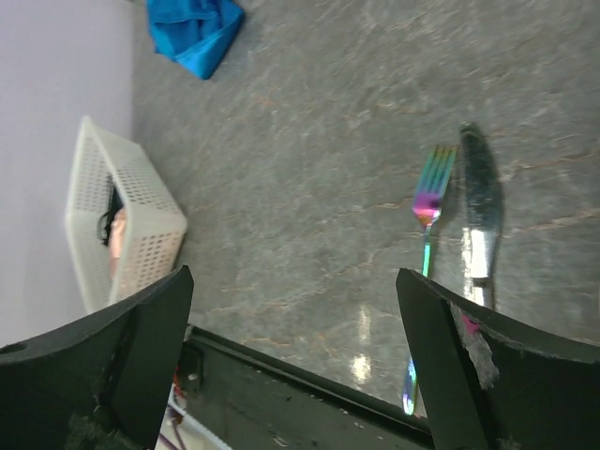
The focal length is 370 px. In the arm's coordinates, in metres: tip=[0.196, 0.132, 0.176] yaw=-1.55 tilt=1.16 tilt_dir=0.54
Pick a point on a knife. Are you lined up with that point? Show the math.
Knife: pixel (482, 183)
Spot straight below the gripper: (467, 262)
Gap right in the picture ≈ 0.013 m
Gap up in the picture ≈ 0.056 m
Picture right, in the arm's axes = (cos(yaw), sin(yaw)) = (cos(-1.55), sin(-1.55)) = (0.021, -1.000)
Picture up, in the arm's axes = (-sin(yaw), cos(yaw)) = (1.000, 0.021)
Move = gap right × picture right + gap up × picture up = 0.013 × (0.021, -1.000) + 0.056 × (1.000, 0.021) = (0.056, -0.012) m
New position = tip + move = (0.196, 0.132) + (0.056, -0.012) = (0.252, 0.120) m
Length of the move = √(0.056² + (-0.012)²) = 0.057 m
Lined up (within 0.02 m)? 0.057 ≥ 0.02, so no
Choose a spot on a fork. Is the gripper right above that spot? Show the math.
Fork: pixel (432, 185)
Spot straight below the gripper: (467, 262)
Gap right in the picture ≈ -0.019 m
Gap up in the picture ≈ 0.056 m
Picture right, in the arm's axes = (cos(yaw), sin(yaw)) = (cos(-1.55), sin(-1.55)) = (0.021, -1.000)
Picture up, in the arm's axes = (-sin(yaw), cos(yaw)) = (1.000, 0.021)
Move = gap right × picture right + gap up × picture up = -0.019 × (0.021, -1.000) + 0.056 × (1.000, 0.021) = (0.056, 0.020) m
New position = tip + move = (0.196, 0.132) + (0.056, 0.020) = (0.252, 0.152) m
Length of the move = √(0.056² + 0.020²) = 0.059 m
Lined up (within 0.02 m)? 0.059 ≥ 0.02, so no
